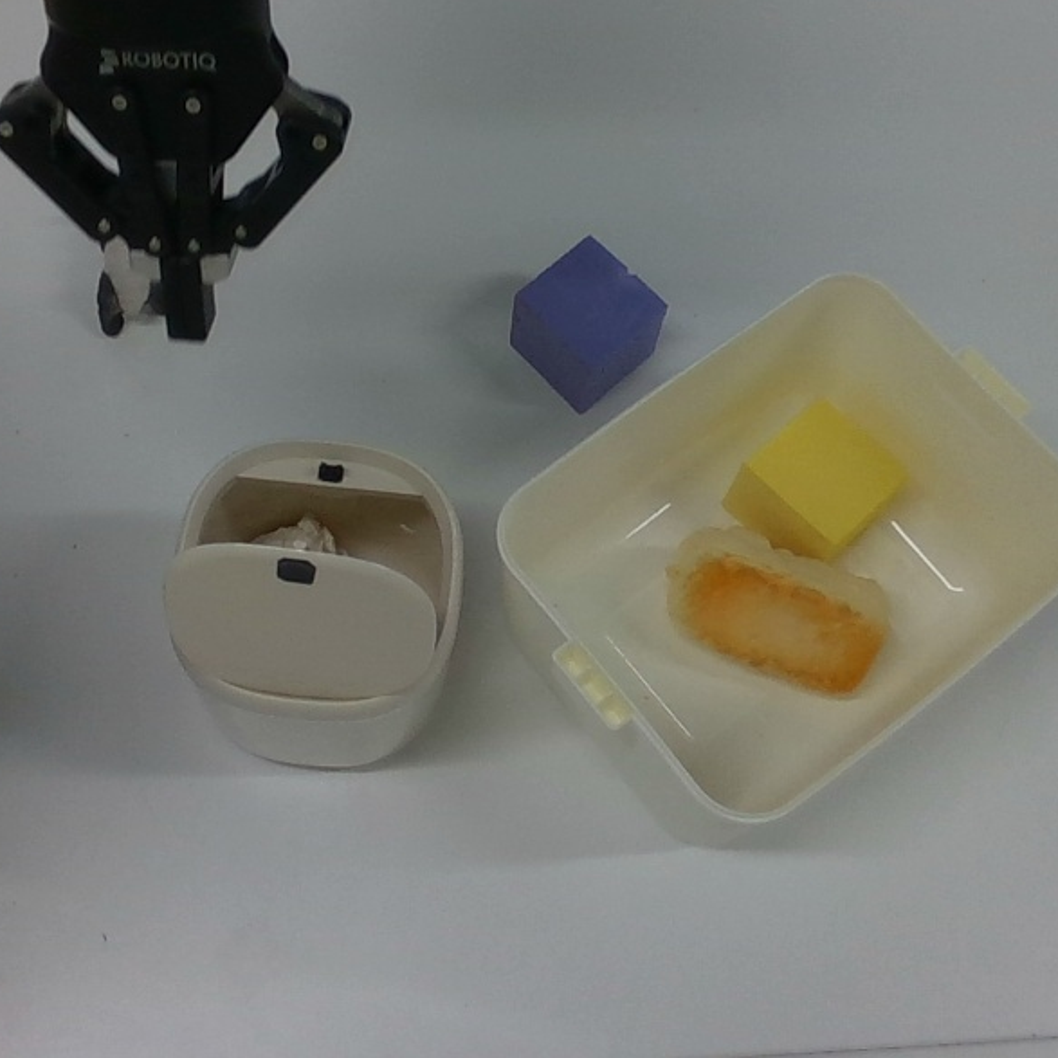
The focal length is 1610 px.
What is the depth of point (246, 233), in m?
0.58
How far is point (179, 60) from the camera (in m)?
0.54
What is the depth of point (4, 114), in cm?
56.1
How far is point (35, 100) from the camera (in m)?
0.56
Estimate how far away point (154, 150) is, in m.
0.56
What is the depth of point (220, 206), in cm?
58.7
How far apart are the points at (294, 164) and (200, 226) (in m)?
0.04
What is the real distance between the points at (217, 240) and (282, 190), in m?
0.04
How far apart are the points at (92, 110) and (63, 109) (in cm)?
2.1
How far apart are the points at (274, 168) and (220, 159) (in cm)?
1.9
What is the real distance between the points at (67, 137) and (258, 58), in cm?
8.6
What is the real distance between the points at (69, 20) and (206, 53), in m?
0.05
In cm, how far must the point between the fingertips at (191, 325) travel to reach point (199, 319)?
1.6
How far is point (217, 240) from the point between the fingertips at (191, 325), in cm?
4.6
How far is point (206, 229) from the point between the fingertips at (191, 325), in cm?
5.3
